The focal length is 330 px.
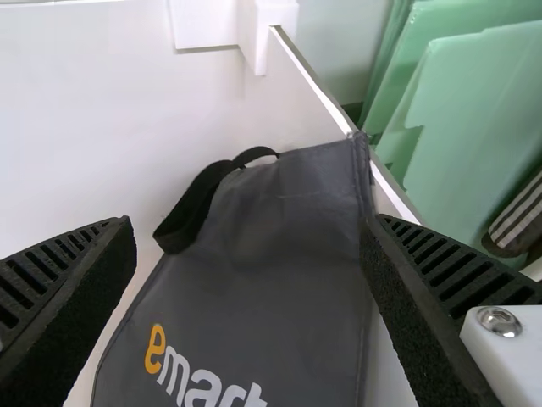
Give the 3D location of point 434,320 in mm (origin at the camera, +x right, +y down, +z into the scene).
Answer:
(33, 24, 68)

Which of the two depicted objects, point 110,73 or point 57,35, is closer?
point 57,35

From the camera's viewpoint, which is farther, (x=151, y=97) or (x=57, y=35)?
(x=151, y=97)

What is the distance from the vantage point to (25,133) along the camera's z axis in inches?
13.90

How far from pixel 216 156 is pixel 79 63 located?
19.2cm

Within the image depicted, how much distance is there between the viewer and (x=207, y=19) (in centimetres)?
31.1

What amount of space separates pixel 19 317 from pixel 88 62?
12.56 inches

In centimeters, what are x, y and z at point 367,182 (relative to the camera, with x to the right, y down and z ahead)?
(5.0, -1.1, 17.3)

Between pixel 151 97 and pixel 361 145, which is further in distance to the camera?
pixel 151 97

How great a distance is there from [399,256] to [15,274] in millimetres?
95

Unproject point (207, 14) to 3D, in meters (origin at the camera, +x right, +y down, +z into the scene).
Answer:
(-0.059, -0.175, 0.307)

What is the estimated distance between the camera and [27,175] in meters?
0.392

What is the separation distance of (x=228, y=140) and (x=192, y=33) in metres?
0.150

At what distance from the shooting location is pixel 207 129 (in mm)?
420

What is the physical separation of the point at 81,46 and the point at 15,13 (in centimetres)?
4.9

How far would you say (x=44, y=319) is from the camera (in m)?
0.068

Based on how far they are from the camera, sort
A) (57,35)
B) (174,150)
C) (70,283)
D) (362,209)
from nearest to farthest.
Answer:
1. (70,283)
2. (362,209)
3. (57,35)
4. (174,150)

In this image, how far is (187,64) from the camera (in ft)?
1.133

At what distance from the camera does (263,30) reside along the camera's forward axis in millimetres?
284

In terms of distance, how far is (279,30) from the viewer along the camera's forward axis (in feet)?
0.915

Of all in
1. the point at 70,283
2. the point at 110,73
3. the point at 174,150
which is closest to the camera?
the point at 70,283

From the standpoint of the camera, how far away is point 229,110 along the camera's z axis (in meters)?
0.407

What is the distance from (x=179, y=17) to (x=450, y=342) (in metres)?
0.332
